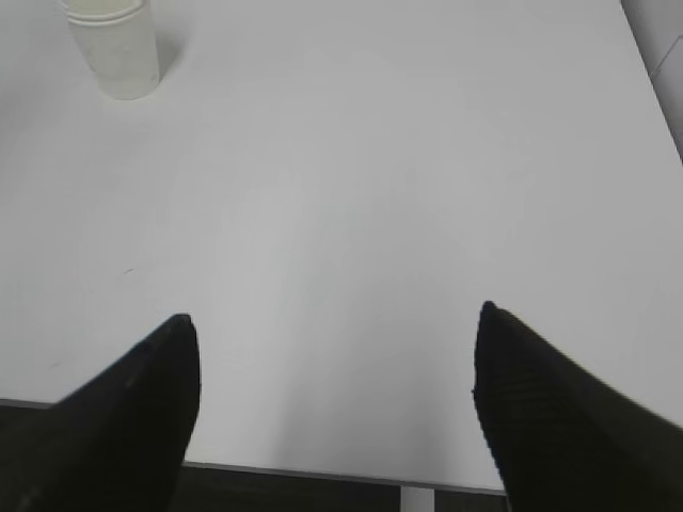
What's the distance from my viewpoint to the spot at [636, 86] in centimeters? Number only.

51

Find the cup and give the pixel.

[115, 48]

